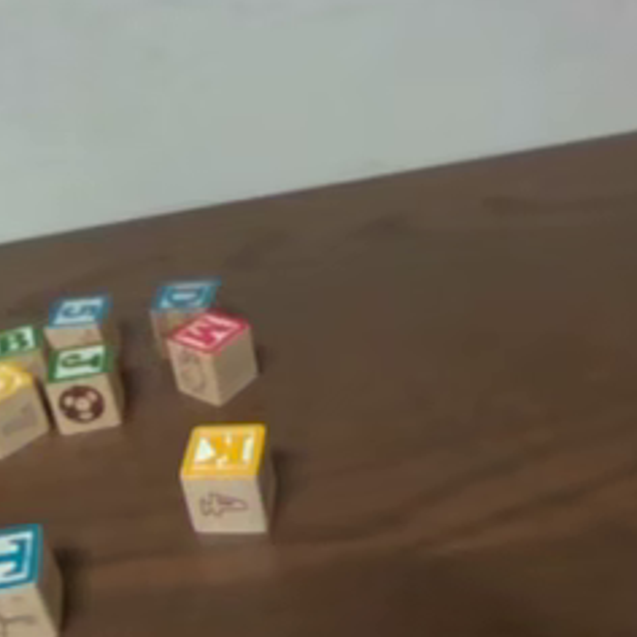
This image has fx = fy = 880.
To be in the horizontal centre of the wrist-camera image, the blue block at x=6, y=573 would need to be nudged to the right.
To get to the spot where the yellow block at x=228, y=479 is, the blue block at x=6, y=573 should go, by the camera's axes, 3.1 inches right, 1.1 inches up and 1.0 inches forward.
